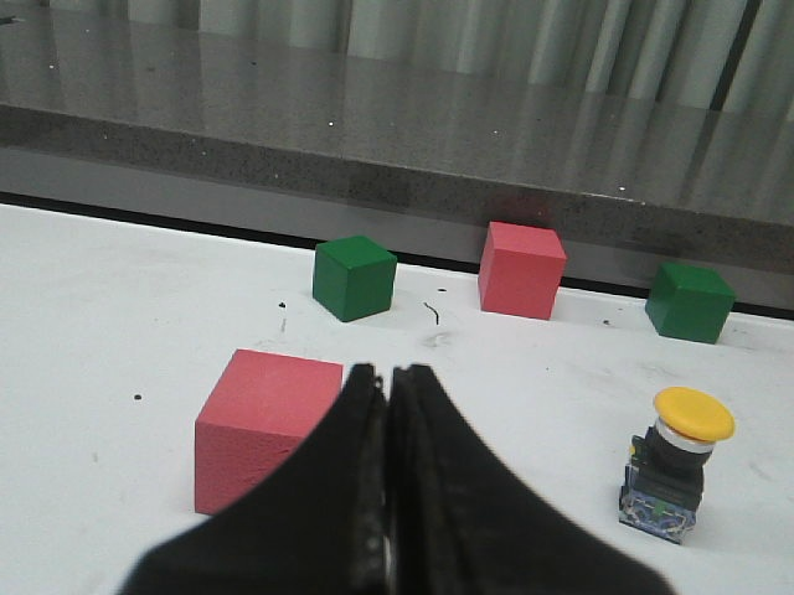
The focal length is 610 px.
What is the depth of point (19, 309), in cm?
43.7
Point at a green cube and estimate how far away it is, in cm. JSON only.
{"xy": [354, 278], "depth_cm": 46.2}
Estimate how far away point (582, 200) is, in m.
0.548
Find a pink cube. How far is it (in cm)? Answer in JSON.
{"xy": [264, 427], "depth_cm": 27.4}
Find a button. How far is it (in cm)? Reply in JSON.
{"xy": [675, 465], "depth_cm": 31.0}
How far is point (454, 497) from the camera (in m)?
0.071
